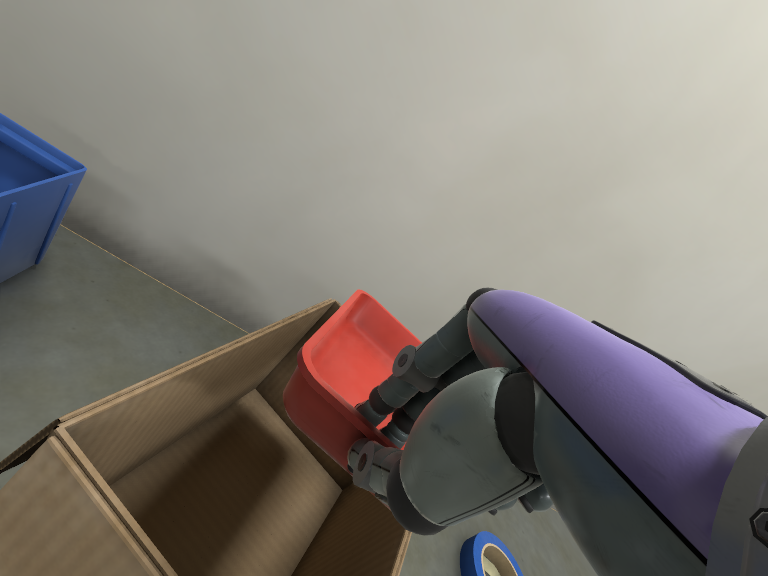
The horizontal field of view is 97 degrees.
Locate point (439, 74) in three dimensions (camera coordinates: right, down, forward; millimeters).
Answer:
(60, -231, 368)

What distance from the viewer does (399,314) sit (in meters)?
0.520

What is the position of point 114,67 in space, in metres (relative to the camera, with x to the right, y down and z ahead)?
(-0.283, -0.232, 0.358)

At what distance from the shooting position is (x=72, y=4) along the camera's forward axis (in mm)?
332

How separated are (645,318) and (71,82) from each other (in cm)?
80.9

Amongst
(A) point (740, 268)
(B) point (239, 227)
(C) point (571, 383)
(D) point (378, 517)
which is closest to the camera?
(C) point (571, 383)

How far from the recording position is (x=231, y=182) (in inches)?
16.46

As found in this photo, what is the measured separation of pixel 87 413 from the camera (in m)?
0.149

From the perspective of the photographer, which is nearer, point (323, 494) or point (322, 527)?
point (322, 527)

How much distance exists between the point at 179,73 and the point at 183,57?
16 millimetres

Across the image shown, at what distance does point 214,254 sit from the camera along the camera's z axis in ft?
1.523

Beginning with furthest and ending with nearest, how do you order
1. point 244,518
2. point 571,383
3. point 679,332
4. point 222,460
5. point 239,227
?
point 679,332, point 239,227, point 222,460, point 244,518, point 571,383

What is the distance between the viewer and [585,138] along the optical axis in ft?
1.322

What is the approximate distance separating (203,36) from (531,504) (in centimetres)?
46.4

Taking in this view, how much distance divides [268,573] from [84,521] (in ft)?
0.760

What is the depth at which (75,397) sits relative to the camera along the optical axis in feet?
0.975

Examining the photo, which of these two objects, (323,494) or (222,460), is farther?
(323,494)

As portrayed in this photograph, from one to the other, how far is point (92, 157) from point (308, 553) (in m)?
0.493

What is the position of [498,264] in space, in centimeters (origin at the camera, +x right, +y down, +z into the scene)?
(16.2, -3.3, 48.2)

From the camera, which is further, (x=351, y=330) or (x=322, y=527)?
(x=322, y=527)

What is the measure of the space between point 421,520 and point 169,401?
186 millimetres

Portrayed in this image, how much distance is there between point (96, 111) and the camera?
377 mm

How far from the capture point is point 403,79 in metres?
0.369
